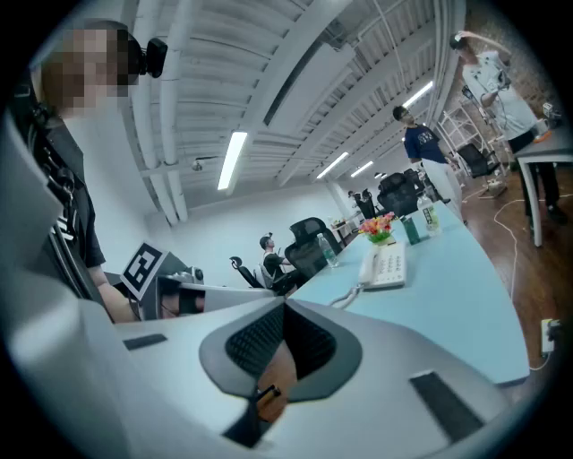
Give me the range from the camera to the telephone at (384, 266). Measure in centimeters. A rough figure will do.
Its depth is about 41 centimeters.
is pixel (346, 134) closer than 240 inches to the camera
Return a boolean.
True
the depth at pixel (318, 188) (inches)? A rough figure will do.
It's 184 inches away.
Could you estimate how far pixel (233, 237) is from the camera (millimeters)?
It's roughly 2903 millimeters from the lens.
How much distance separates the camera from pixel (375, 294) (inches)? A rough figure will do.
I'd say 14 inches.
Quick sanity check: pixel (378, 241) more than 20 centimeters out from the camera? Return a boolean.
True
